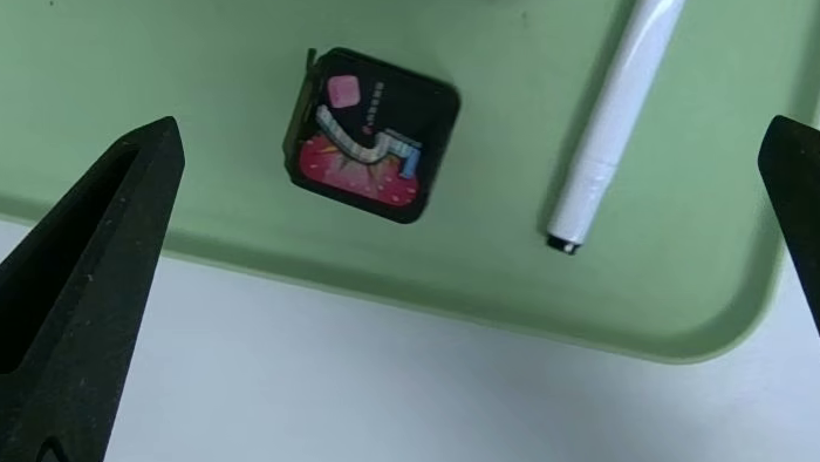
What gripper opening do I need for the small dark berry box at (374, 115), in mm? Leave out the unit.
43

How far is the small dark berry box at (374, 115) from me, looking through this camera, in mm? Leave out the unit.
212

